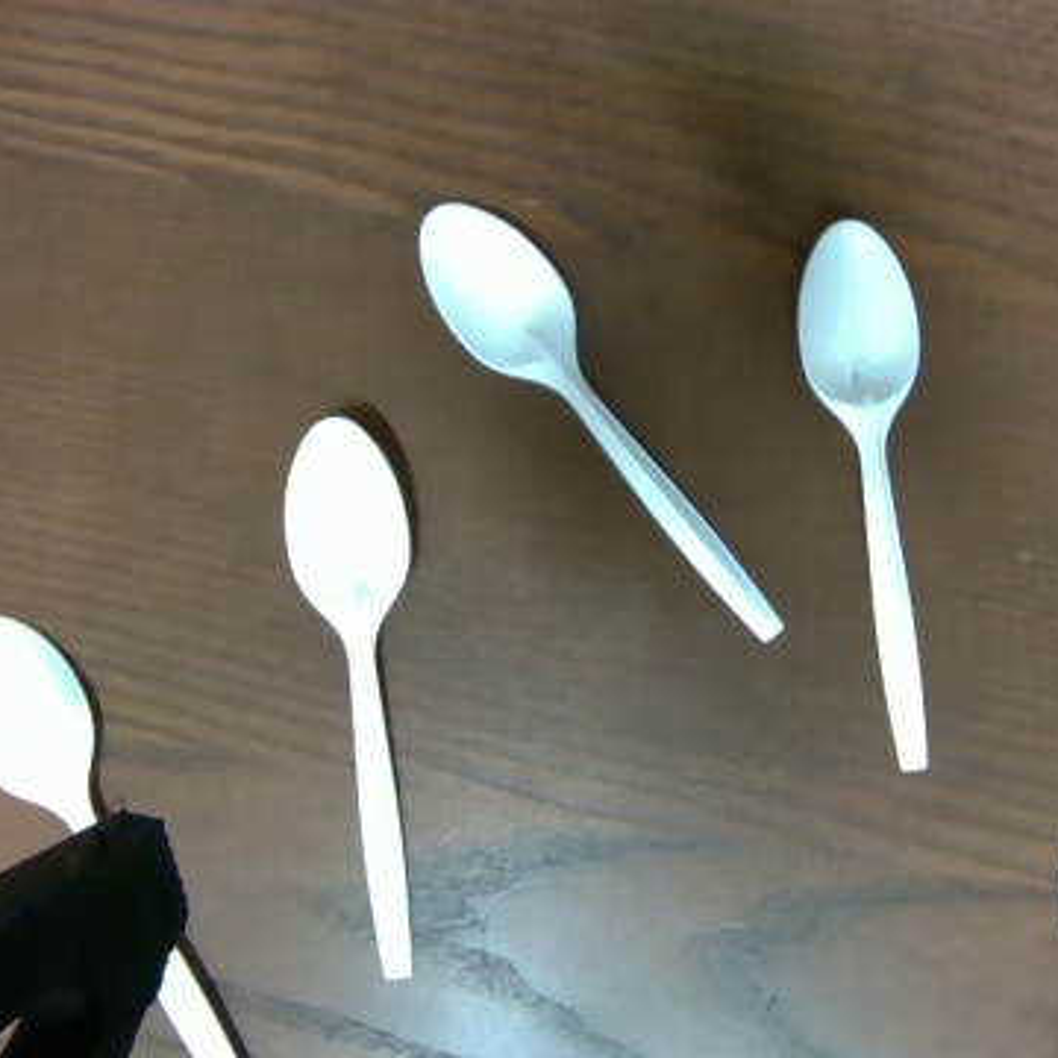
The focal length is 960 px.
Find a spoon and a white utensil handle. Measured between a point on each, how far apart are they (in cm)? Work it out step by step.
Spoon: at (495, 283), depth ≈ 30.0 cm
White utensil handle: at (677, 518), depth ≈ 29.9 cm
Offset in the image plane ≈ 9.3 cm
Depth offset = 30.0 - 29.9 = 0.1 cm
Straight-line distance = √(offset in the image plane² + depth offset²) = √(9.3² + 0.1²) = 9.3 cm
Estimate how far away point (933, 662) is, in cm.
29.3
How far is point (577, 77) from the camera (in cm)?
32.2
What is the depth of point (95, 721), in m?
0.296
